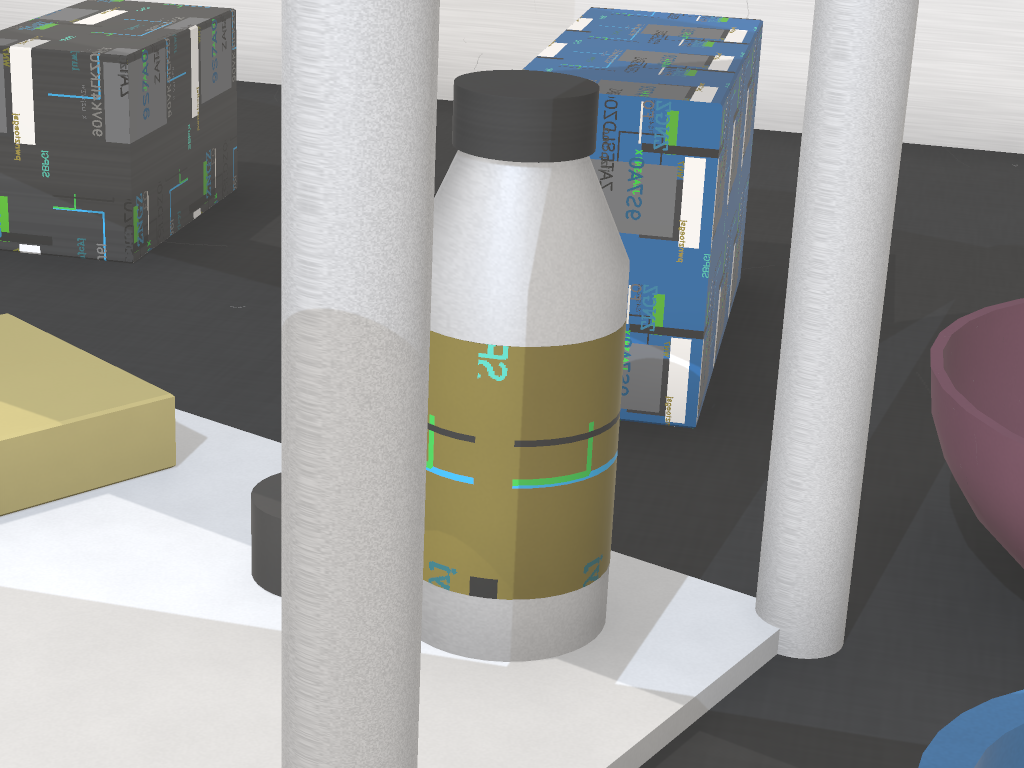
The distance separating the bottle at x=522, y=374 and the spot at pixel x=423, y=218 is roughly 5 inches.
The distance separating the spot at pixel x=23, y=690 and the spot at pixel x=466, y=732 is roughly 4 inches.
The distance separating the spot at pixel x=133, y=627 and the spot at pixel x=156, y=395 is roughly 4 inches.
